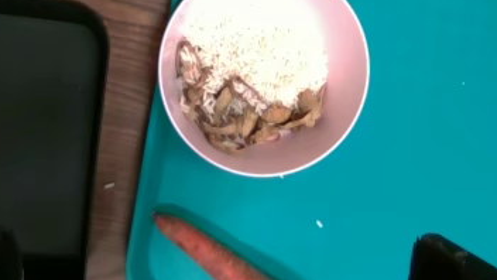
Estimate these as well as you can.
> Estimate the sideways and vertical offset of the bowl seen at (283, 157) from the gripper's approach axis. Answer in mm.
You'd move 39 millimetres right and 83 millimetres down.
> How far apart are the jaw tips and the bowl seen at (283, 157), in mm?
Distance is 180 millimetres.
